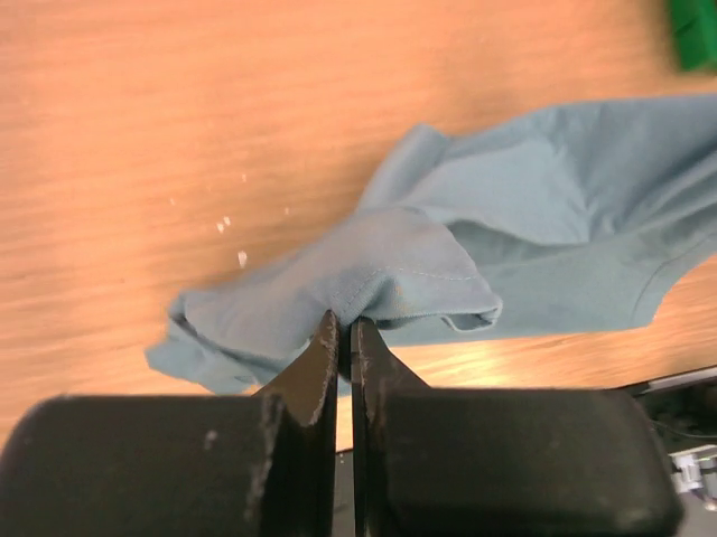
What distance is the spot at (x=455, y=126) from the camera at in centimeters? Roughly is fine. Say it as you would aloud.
fifty-one centimetres
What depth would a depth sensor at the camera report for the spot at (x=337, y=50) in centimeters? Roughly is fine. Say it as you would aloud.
fifty-one centimetres
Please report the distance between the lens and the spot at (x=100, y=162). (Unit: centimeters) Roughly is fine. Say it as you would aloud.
forty-seven centimetres
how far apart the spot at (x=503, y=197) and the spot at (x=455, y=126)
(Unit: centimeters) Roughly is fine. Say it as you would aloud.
nineteen centimetres
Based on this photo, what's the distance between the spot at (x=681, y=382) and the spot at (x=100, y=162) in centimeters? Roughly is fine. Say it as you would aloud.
seventy centimetres
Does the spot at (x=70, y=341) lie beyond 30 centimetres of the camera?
yep
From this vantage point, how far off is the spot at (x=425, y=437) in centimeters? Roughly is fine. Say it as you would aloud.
four centimetres
